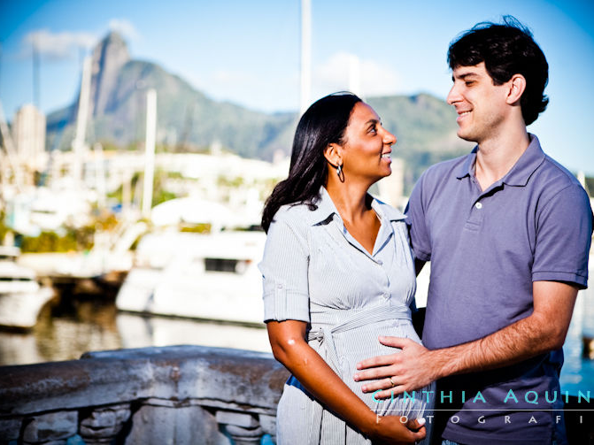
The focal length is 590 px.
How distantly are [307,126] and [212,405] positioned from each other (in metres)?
1.64

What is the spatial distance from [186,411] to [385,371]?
1.52 m

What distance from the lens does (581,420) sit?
2338mm

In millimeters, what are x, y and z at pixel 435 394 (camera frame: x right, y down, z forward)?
(509, 633, 2178)

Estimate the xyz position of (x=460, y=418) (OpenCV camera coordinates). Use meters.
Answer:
(0.60, 0.72, 2.17)

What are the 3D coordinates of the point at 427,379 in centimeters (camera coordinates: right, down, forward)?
(45, 54, 203)

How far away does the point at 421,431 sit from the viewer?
6.68 ft

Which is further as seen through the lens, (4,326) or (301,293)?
(4,326)

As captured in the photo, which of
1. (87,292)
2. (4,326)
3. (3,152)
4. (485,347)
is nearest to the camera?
(485,347)

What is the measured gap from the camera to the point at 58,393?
282 centimetres

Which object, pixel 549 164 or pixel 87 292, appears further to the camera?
pixel 87 292

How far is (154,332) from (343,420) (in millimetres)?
20198

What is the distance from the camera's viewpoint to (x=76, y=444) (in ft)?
11.4

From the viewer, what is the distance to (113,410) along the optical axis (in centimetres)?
299

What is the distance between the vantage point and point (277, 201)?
227 centimetres

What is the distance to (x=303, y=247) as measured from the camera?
6.87 ft

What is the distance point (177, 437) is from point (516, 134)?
2231 millimetres

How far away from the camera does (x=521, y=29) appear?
89.7 inches

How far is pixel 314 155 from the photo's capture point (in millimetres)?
2302

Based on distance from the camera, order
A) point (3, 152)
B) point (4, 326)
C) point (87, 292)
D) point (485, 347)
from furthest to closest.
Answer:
point (3, 152)
point (87, 292)
point (4, 326)
point (485, 347)

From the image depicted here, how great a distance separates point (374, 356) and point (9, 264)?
2229 centimetres

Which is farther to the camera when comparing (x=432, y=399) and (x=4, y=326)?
(x=4, y=326)

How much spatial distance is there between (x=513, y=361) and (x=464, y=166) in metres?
0.81
